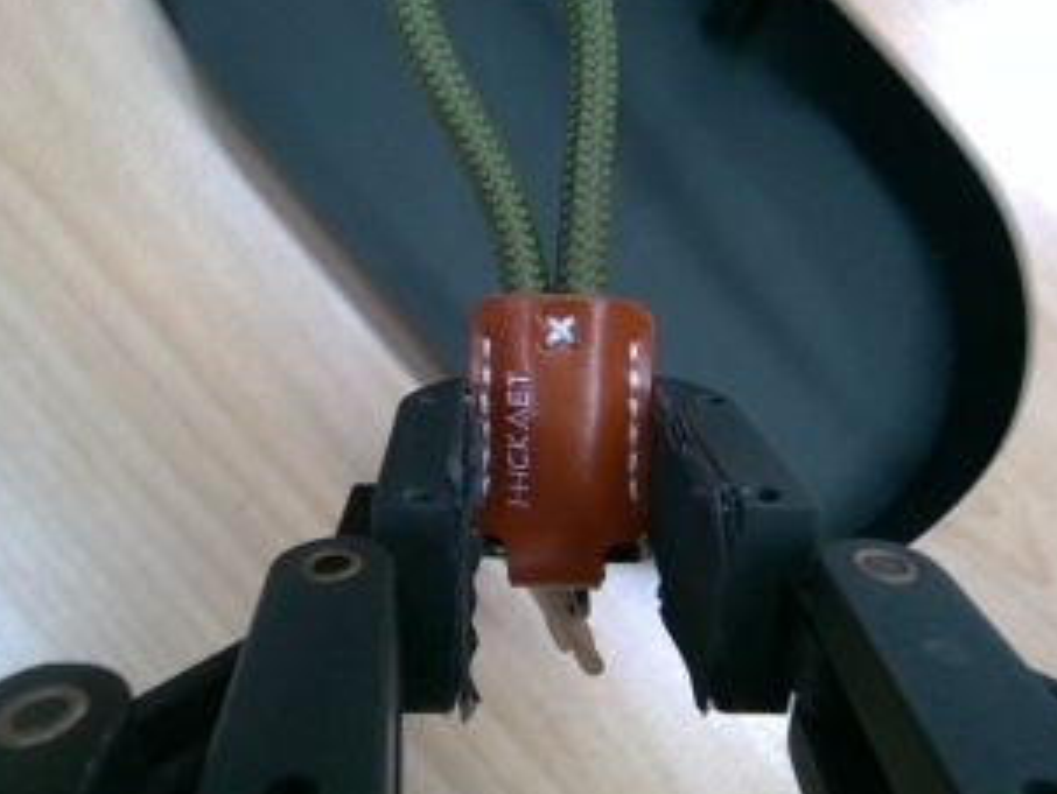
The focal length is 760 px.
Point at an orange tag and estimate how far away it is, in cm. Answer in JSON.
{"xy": [561, 344], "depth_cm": 9.2}
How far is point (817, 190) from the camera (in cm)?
23.9
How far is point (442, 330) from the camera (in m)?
0.222
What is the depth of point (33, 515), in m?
0.205
